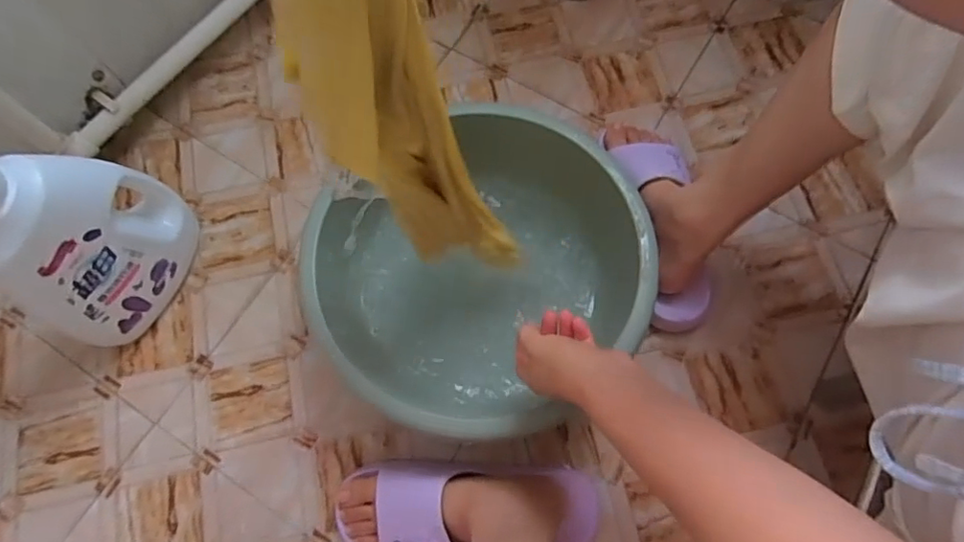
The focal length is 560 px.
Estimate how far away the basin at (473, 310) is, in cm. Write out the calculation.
Edge pixels: (299, 270), (658, 270)
True span ≈ 38.9 cm
Span in pixels = 658 − 299 = 359 px
Depth = focal length × true span ÷ span in pixels = 560 × 38.9 ÷ 359 = 60.7 cm
